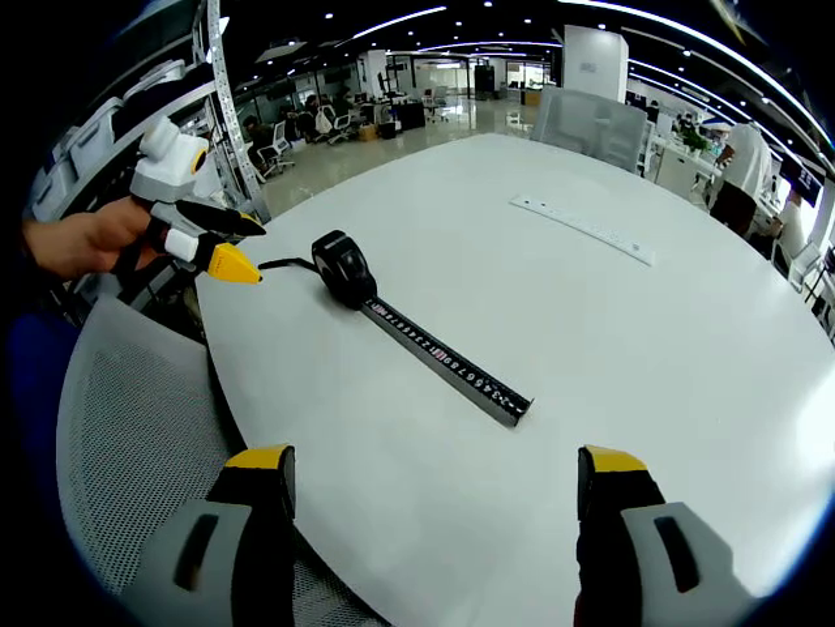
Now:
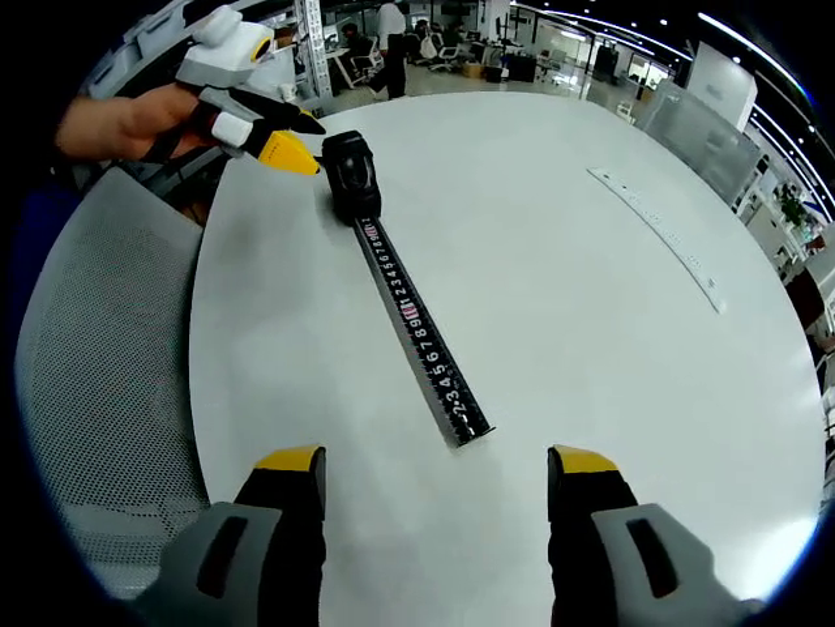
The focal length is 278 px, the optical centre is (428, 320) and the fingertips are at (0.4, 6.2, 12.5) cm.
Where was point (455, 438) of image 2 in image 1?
[512, 419]
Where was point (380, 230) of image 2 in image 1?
[385, 306]
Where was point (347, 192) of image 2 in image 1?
[349, 283]
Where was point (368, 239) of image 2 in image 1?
[380, 315]
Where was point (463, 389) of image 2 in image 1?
[501, 387]
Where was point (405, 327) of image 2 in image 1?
[442, 365]
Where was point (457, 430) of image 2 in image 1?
[511, 413]
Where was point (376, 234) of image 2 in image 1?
[383, 310]
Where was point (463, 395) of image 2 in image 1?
[503, 391]
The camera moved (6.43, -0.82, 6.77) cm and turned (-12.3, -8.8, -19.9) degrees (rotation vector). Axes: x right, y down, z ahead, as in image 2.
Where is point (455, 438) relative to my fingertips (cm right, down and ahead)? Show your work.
Match in image 1: (512, 419)
Lens distortion: small
Without the rotation = (512, 419) rotated by (12.3, 8.8, 19.9) degrees = (524, 389)
Disparity in x = 524 - 455 = 69 px
Pixels from centre = 524 - 428 = 96 px
Depth = (focal length * move right - pixels from centre * move ahead) / disparity = (278 * 6.43 - 96 * 6.77) / 69 = (1787.54 - 649.92) / 69 = 1137.62 / 69 = 16.5 cm
Right of the camera ≈ 1.8 cm
Down from the camera ≈ 7.5 cm
Offset = (right, down, depth) - fingertips = (1.8, 7.5, 16.5) - (0.4, 6.2, 12.5) = (1.4, 1.3, 4.0) cm
If I closed now, would that point be between the fingertips? no
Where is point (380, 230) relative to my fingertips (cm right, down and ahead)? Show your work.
Match in image 1: (385, 306)
Lens distortion: small
Without the rotation = (385, 306) rotated by (12.3, 8.8, 19.9) degrees = (445, 239)
Disparity in x = 445 - 380 = 65 px
Pixels from centre = 445 - 428 = 17 px
Depth = (focal length * move right - pixels from centre * move ahead) / disparity = (278 * 6.43 - 17 * 6.77) / 65 = (1787.54 - 115.09) / 65 = 1672.45 / 65 = 25.7 cm
Right of the camera ≈ -4.7 cm
Down from the camera ≈ -8.8 cm
Offset = (right, down, depth) - fingertips = (-4.7, -8.8, 25.7) - (0.4, 6.2, 12.5) = (-5.1, -15.0, 13.2) cm
If I closed now, would that point be between the fingertips? no
